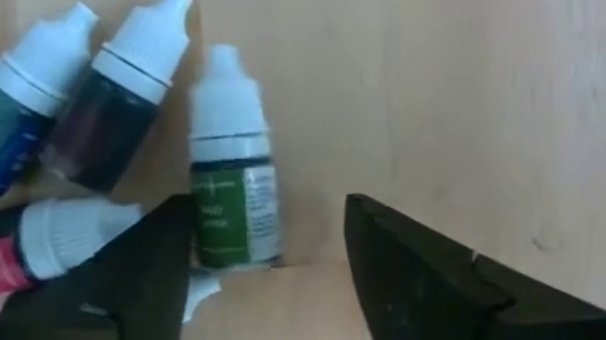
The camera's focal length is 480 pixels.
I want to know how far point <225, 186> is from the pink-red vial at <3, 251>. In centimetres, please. Roughly 4.9 centimetres
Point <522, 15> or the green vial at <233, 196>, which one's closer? The green vial at <233, 196>
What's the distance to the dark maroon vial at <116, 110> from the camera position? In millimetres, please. Roughly 96 millimetres
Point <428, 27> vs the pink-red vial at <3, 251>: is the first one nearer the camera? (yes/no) No
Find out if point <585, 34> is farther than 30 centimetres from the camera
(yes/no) No
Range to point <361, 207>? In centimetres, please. Roughly 10.9 centimetres
